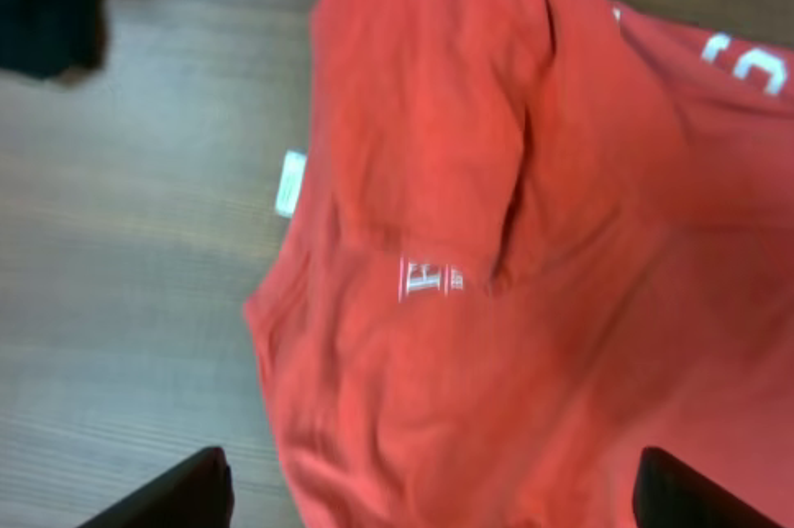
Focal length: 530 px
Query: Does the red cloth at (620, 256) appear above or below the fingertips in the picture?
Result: above
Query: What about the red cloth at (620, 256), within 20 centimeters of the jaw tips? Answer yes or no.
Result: no
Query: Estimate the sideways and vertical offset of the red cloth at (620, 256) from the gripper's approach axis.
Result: right by 11.1 centimeters / down by 5.3 centimeters
